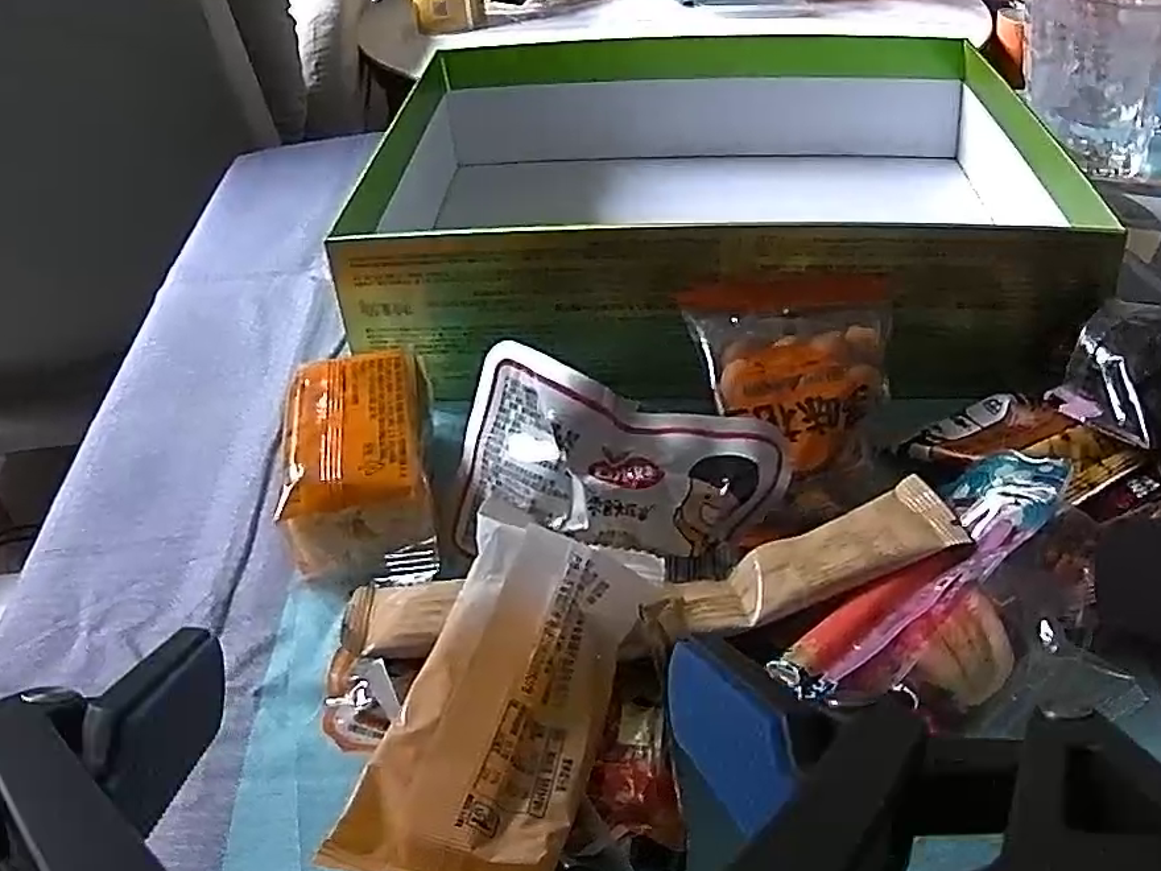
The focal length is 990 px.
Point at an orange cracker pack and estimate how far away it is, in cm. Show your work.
Position in the image: (356, 457)
Edge pixels: (285, 471), (425, 463)
Size in the image = sqrt((425 - 285)^2 + (471 - 463)^2) = 140 px
True size ≈ 4.2 cm
Distance from the camera = focal length * true size / size in the image = 990 * 4.2 / 140 = 29.7 cm
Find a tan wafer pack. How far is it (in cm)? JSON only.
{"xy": [508, 710], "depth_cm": 20.7}
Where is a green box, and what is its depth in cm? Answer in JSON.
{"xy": [573, 305], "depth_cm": 33.0}
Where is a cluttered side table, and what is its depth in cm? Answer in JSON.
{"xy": [585, 5], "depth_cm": 106.9}
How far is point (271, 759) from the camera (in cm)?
25.0
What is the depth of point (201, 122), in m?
0.72
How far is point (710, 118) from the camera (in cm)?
48.0
